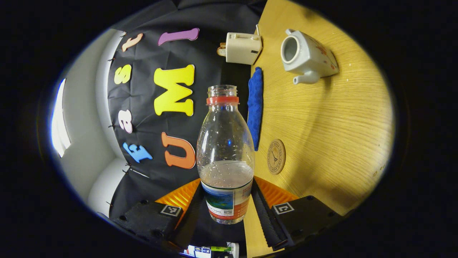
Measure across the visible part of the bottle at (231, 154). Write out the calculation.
True size ≈ 5.2 cm
Opposite edges: (196, 154), (253, 154)
Size in pixels = 253 - 196 = 57 px
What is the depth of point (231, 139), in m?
0.092
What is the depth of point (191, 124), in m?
0.648
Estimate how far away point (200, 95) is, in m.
0.591
